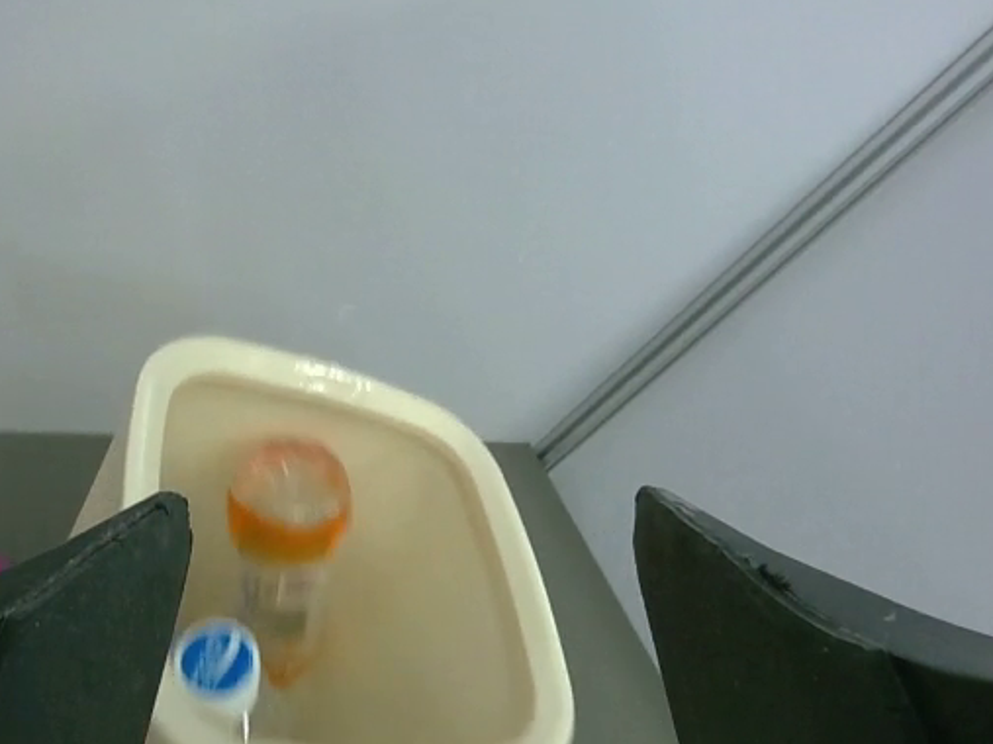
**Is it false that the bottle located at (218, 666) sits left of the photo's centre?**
no

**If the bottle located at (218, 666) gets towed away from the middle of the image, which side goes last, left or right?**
right

